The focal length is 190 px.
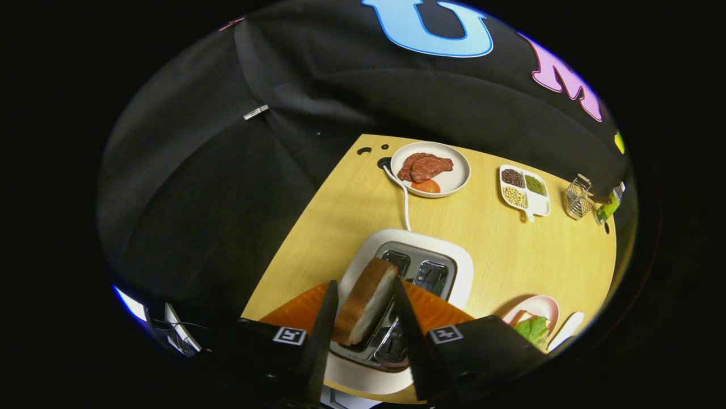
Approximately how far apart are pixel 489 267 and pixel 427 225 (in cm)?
16.2

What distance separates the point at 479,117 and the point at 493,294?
1.683 feet

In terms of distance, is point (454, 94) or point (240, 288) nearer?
point (454, 94)

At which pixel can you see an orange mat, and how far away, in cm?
(298, 314), 8.7 cm

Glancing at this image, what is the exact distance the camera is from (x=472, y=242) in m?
0.32

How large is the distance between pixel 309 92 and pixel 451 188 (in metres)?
0.59

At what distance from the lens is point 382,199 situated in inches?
16.89

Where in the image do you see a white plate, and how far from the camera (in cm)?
(459, 171), 42.8 cm

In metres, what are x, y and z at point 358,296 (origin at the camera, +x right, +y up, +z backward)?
(-0.006, -0.067, -0.116)

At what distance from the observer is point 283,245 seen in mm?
404

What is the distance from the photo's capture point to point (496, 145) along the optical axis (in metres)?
0.45

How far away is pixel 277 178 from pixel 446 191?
65.2 cm

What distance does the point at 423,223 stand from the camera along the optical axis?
1.216 ft

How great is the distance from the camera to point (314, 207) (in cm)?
45.4

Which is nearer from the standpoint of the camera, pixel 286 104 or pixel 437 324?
pixel 437 324

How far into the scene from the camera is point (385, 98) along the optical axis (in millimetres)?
465

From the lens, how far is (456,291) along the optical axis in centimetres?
13.8

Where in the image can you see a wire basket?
[578,197]

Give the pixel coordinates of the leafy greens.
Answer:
(535, 329)

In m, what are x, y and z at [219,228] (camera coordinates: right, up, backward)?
(-0.552, -0.071, -0.528)

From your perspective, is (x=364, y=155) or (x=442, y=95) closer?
(x=442, y=95)

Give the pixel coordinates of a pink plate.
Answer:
(539, 307)

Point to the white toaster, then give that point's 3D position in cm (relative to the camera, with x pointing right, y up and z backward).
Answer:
[454,264], at (8.0, -5.6, -15.4)
